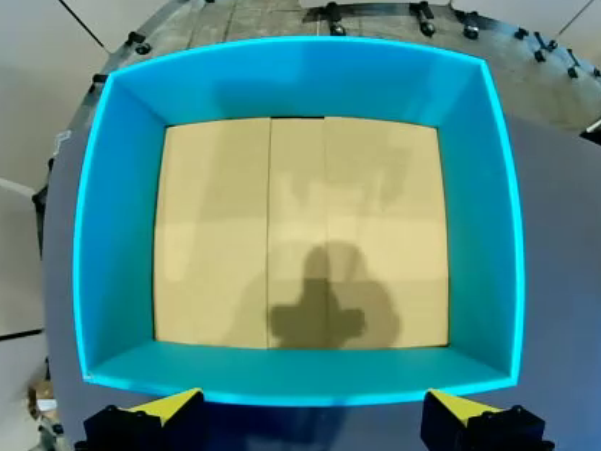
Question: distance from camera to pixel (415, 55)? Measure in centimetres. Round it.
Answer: 24 cm.

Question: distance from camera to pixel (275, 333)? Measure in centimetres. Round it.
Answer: 32 cm.

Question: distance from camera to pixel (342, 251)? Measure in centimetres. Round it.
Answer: 34 cm.

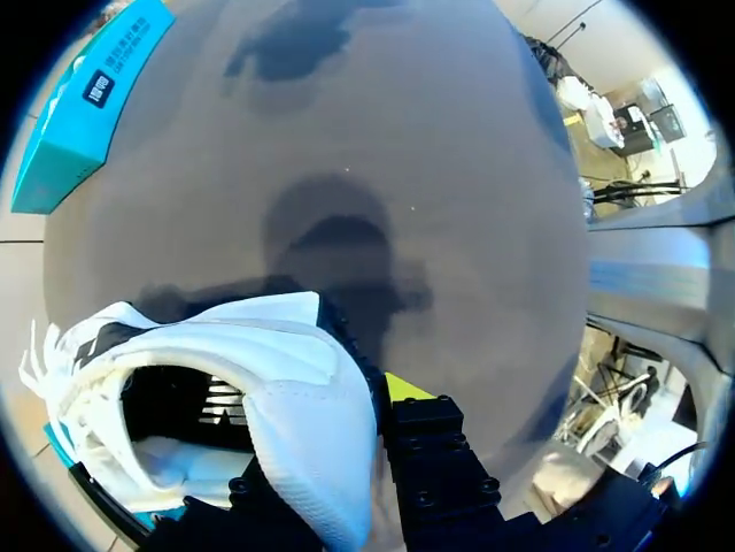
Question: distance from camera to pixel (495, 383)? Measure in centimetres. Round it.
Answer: 22 cm.

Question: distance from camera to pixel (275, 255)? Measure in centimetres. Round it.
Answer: 18 cm.

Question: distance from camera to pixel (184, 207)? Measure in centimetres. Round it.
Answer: 17 cm.

